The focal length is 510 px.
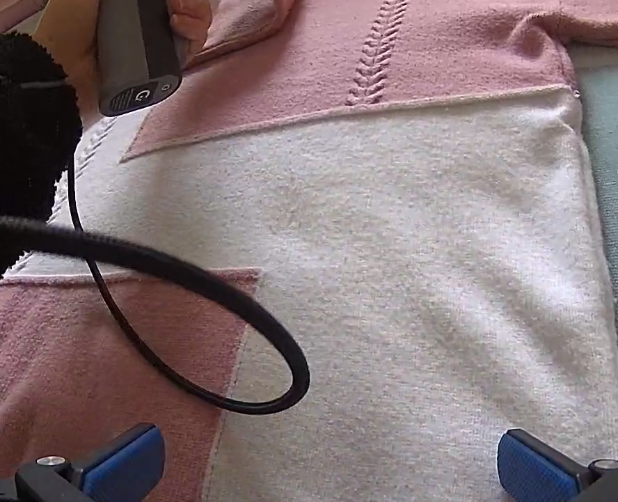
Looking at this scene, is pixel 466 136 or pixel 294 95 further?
pixel 294 95

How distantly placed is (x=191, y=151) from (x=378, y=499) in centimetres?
23.3

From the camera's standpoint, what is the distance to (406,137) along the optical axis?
252 millimetres

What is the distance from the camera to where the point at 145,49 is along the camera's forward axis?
24.2 cm

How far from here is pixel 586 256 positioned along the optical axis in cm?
16.8

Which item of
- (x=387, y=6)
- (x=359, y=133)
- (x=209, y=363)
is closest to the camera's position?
(x=209, y=363)

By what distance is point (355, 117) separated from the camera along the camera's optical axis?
27.5 cm

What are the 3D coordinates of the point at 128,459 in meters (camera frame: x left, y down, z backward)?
(0.043, 0.048, -0.110)

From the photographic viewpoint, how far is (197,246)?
0.259 m

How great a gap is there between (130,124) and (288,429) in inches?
11.34

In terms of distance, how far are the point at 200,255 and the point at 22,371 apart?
12.6 centimetres

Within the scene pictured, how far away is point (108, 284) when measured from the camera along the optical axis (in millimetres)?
267

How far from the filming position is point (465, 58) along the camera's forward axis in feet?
0.910

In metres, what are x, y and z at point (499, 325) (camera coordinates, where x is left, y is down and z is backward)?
(-0.068, 0.026, -0.176)

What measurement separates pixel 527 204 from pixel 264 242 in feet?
0.397

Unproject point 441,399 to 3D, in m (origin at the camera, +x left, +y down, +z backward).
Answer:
(-0.045, 0.050, -0.168)

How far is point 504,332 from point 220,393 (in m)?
0.112

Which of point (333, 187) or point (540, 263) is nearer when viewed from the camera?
point (540, 263)

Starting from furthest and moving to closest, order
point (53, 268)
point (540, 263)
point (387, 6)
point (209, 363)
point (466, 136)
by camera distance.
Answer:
point (387, 6) → point (53, 268) → point (466, 136) → point (209, 363) → point (540, 263)

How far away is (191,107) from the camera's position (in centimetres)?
35.0

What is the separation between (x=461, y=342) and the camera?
0.177 m

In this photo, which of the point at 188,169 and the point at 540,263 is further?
the point at 188,169

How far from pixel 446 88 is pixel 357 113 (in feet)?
0.164
